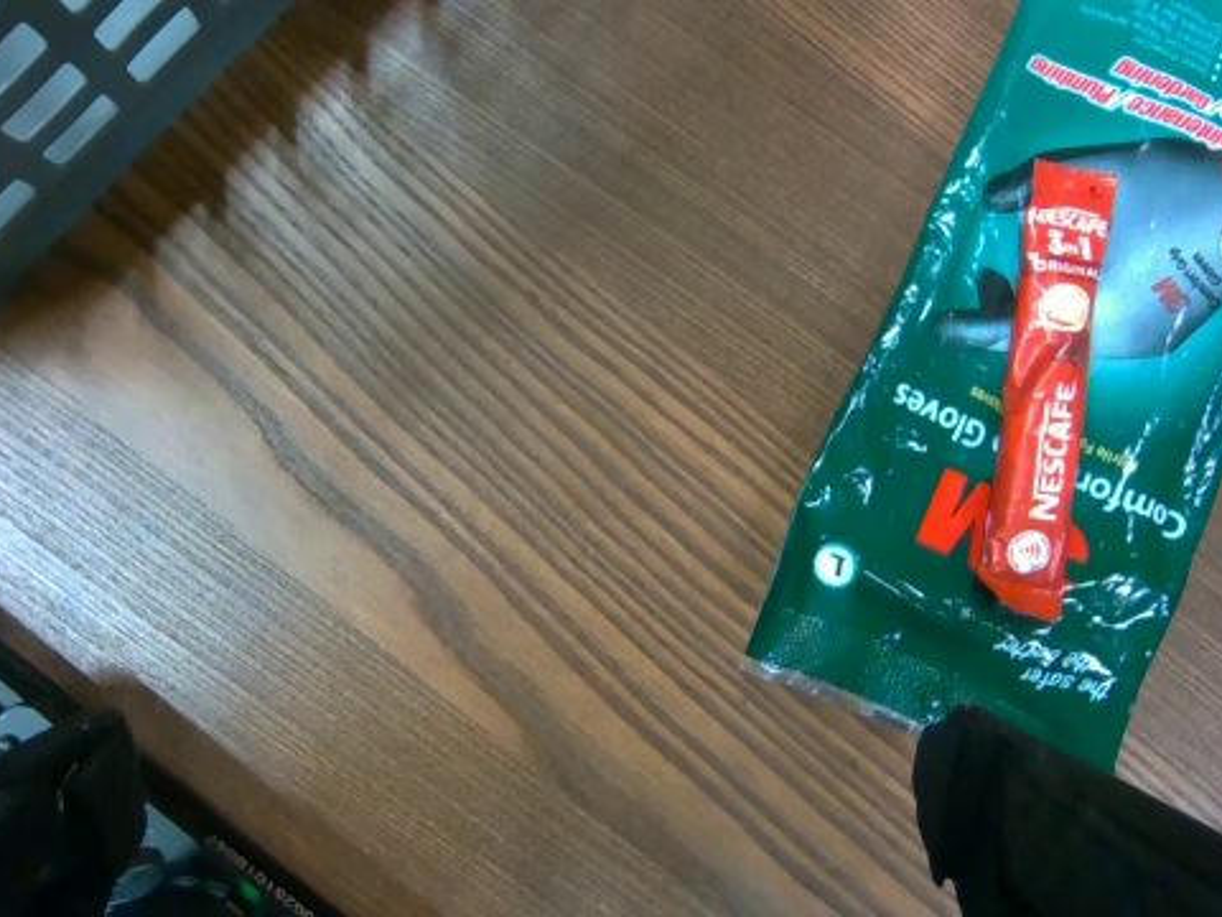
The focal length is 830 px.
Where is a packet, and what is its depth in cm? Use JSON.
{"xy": [1182, 98], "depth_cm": 28.7}
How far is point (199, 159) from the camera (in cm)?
30.3
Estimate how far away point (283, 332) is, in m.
0.301
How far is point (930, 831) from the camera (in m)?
0.101
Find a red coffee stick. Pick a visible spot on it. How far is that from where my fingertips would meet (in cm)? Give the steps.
Where the fingertips would meet: pixel (534, 752), depth: about 9.5 cm
Red coffee stick: pixel (1075, 192), depth: about 28.6 cm
Ahead = object depth - fingertip depth = 28.6 - 9.5 = 19.1 cm
Right of the fingertips: about 18.7 cm
Down from the fingertips: about -12.7 cm
Straight-line distance = sqrt(ahead^2 + right^2 + down^2) = sqrt(19.1^2 + 18.7^2 + (-12.7)^2) = 29.6 cm
